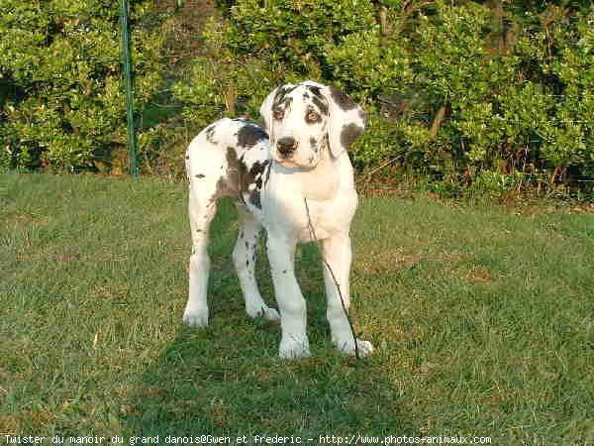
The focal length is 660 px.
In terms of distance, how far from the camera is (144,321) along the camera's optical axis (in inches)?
186

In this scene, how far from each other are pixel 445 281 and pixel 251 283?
5.36 ft

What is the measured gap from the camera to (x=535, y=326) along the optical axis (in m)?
4.48

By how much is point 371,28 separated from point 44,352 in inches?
236

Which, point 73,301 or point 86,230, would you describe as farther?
point 86,230

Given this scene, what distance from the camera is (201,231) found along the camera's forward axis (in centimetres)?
512

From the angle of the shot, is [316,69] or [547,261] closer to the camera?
[547,261]

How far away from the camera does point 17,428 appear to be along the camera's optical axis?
132 inches

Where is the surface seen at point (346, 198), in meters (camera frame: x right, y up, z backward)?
(0.31, 0.16, -4.19)

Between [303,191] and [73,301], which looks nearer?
[303,191]

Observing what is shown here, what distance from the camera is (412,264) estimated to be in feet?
19.9

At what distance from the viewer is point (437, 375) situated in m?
3.91

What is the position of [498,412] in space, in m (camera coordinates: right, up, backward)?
(1.07, -1.01, -3.49)

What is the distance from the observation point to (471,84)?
8211 millimetres

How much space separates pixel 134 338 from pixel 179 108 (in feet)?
23.8

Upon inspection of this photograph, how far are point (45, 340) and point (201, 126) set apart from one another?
5.78 meters

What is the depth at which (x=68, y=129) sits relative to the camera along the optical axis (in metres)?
10.1

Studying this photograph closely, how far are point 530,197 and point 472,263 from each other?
2.84m

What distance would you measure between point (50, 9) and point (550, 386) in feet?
28.3

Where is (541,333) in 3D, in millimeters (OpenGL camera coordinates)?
(1631, -738, -4379)

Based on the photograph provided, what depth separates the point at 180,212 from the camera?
26.2 ft

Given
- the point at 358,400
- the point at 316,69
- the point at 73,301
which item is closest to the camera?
the point at 358,400

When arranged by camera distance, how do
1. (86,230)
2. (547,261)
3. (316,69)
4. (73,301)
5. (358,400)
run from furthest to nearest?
(316,69), (86,230), (547,261), (73,301), (358,400)
